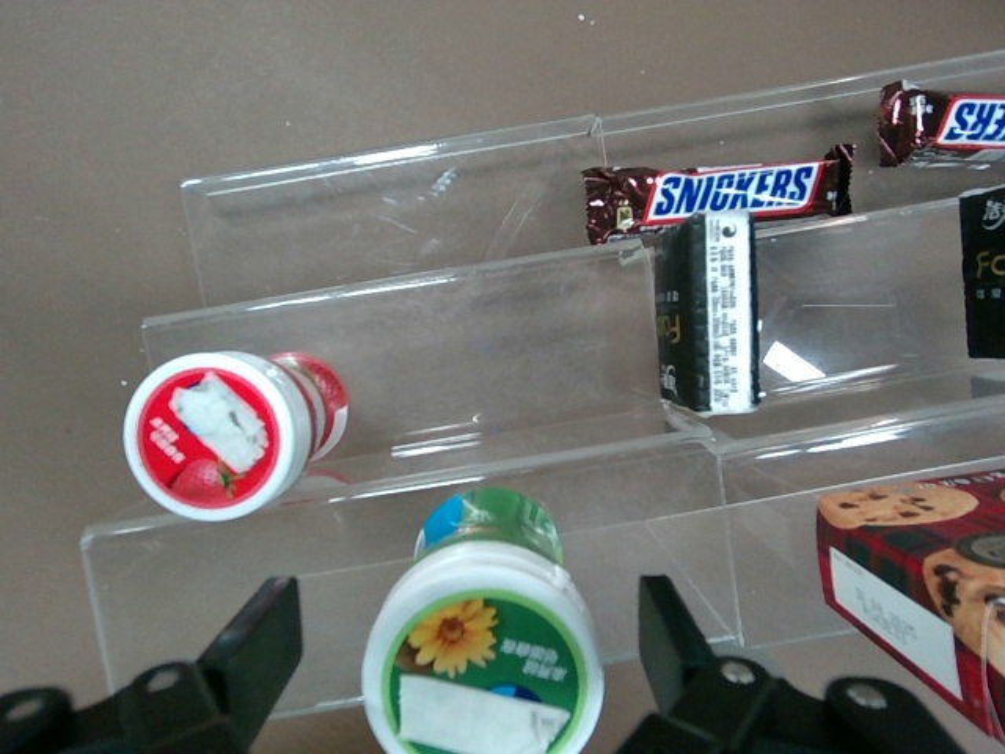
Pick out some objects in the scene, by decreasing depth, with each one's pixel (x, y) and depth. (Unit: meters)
1. Snickers candy bar: [621, 203]; 0.321 m
2. clear plastic tiered rack: [462, 308]; 0.317 m
3. Snickers candy bar: [916, 124]; 0.317 m
4. black small box: [705, 264]; 0.220 m
5. red white plastic bottle: [212, 435]; 0.191 m
6. red cookie box: [916, 567]; 0.162 m
7. green white plastic bottle: [486, 644]; 0.131 m

